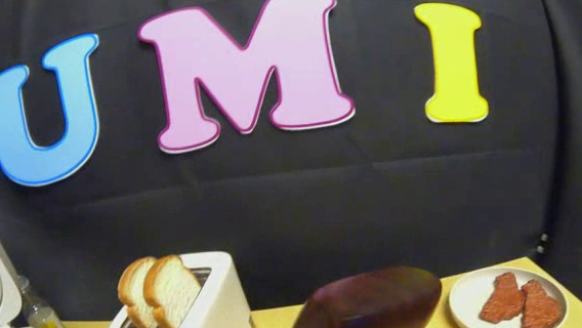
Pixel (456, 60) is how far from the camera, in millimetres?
approx. 599 mm
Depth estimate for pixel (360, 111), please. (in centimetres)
approx. 59.7 cm
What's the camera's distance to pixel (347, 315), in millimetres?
approx. 56 mm
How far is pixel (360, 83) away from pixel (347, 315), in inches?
approx. 22.9 in
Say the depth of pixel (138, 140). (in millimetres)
approx. 558 mm
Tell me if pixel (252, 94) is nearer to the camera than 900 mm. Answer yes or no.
yes
